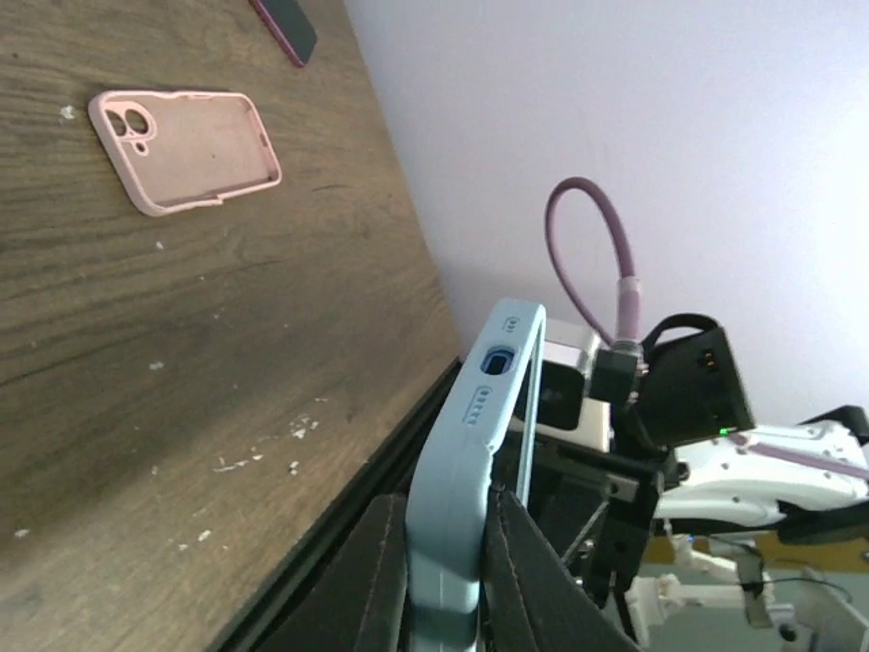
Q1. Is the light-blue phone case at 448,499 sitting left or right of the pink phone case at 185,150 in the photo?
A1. Right

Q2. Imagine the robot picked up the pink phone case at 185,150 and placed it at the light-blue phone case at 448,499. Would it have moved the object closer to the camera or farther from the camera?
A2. Closer

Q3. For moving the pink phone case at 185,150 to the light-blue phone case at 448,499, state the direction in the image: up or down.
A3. Down

